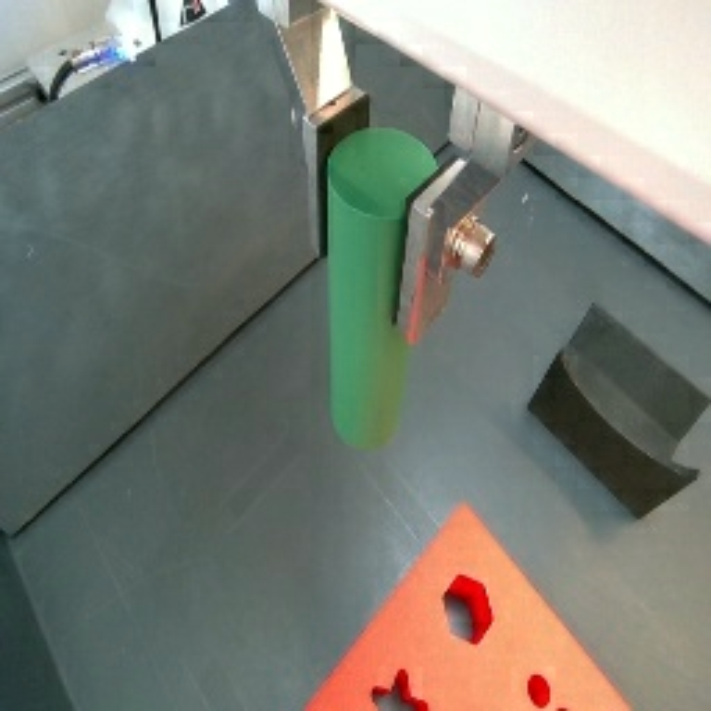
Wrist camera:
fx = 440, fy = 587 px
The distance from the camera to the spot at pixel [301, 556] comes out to 360 millimeters.
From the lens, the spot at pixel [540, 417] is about 412 millimeters away.
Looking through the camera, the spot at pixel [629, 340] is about 419 millimeters away.
